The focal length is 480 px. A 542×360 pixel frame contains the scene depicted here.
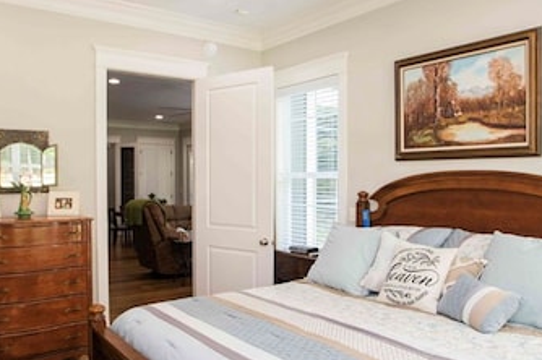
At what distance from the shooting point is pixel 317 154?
4.36 metres

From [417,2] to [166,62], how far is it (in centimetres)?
214

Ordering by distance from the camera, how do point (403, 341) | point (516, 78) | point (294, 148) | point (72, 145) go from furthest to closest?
point (294, 148)
point (72, 145)
point (516, 78)
point (403, 341)

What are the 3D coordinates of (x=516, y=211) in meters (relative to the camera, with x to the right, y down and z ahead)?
(1.45, 0.19, 2.90)

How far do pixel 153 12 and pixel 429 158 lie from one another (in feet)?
8.46

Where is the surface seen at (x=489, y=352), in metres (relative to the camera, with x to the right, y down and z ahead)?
(0.85, 0.68, 1.92)

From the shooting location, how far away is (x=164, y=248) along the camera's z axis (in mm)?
6479

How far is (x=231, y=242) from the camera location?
4.05 meters

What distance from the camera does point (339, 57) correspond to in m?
4.04

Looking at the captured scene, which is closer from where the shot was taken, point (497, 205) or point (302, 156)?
point (497, 205)

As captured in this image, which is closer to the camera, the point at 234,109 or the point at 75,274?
the point at 75,274

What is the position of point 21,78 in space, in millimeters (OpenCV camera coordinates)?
(-1908, -773, 3611)

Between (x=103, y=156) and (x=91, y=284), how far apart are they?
1056 millimetres

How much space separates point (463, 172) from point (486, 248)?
631 mm

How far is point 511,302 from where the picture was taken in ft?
7.30

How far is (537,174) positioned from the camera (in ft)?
9.39

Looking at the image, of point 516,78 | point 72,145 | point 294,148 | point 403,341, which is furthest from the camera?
point 294,148

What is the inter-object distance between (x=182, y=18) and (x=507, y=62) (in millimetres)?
2679

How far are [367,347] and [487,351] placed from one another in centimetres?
47

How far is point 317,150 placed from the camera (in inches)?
172

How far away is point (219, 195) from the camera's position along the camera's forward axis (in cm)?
414

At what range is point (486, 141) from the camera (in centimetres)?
309

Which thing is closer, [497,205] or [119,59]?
[497,205]
